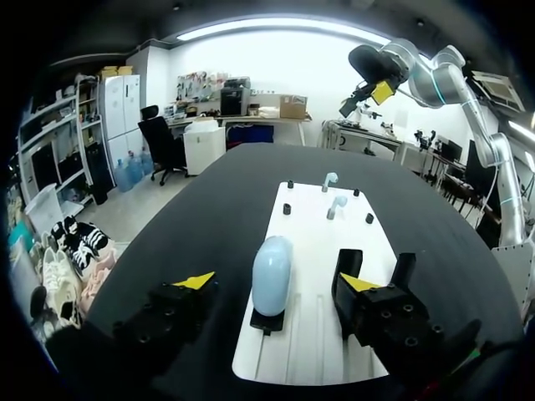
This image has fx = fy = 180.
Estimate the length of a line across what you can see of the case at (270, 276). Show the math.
Real span ≈ 2.2 cm
Opposite edges: (252, 274), (289, 278)
Span in the image = √((289 − 252)² + (278 − 274)²) = 37 px
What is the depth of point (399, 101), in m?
2.106
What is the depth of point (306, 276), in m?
0.155
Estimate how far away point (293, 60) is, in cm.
208.6
